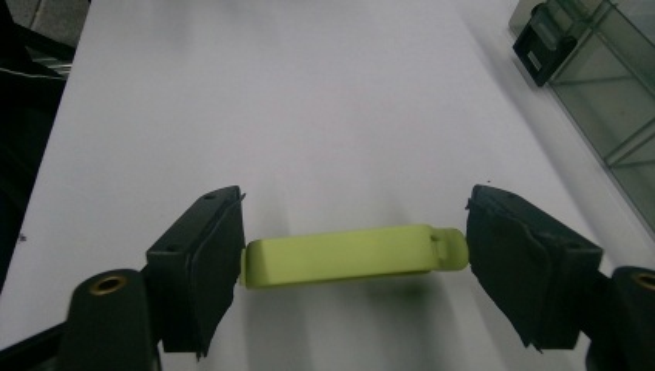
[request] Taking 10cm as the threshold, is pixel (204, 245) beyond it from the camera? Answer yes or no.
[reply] No
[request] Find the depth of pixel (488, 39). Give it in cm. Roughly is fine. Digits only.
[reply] 18
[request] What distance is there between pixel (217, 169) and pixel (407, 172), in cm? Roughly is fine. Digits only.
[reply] 8
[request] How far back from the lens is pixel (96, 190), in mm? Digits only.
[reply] 127
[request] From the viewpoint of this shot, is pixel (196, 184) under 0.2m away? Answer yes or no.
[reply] Yes
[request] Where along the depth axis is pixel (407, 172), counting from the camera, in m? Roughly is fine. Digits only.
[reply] 0.14
